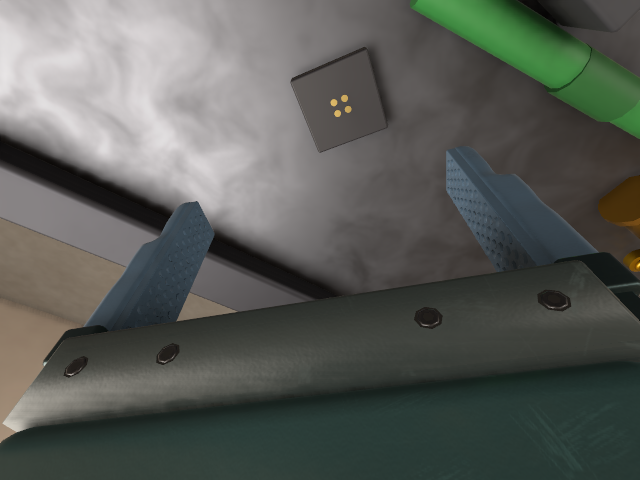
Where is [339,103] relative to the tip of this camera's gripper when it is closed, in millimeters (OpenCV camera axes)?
(17, -102, 145)

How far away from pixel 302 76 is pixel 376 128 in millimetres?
81

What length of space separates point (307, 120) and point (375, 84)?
6.7 cm

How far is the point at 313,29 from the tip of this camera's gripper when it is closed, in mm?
198

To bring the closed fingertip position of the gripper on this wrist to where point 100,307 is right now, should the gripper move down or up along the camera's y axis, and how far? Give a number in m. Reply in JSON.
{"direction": "down", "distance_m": 0.041}

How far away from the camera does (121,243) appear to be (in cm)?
36.6

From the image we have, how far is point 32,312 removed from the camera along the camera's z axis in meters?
1.623

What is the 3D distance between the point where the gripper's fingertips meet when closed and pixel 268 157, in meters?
0.208

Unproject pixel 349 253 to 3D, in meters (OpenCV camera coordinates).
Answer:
(0.037, 0.017, 0.418)

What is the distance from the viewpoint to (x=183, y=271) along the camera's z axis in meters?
0.131

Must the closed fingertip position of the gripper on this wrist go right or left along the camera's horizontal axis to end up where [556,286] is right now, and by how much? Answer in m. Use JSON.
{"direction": "right", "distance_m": 0.041}

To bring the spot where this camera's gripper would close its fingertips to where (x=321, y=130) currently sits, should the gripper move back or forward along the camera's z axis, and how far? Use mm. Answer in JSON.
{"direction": "forward", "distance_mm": 160}

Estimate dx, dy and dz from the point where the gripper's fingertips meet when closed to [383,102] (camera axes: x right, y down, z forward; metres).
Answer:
(0.059, -0.108, 0.158)

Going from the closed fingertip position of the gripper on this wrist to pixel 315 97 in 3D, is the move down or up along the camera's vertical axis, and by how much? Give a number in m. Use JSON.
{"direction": "up", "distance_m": 0.106}

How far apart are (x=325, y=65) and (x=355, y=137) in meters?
0.067

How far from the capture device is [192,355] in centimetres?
6.4

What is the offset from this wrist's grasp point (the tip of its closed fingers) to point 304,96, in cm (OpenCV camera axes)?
(-1.4, -10.6, 14.2)

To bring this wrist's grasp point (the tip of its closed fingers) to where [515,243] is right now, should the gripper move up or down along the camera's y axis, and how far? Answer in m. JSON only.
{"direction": "down", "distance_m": 0.021}

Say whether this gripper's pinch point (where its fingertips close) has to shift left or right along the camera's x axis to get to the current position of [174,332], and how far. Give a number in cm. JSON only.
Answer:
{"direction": "left", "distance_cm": 3.1}

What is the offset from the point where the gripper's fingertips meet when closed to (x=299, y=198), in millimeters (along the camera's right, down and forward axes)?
(-23, -26, 220)
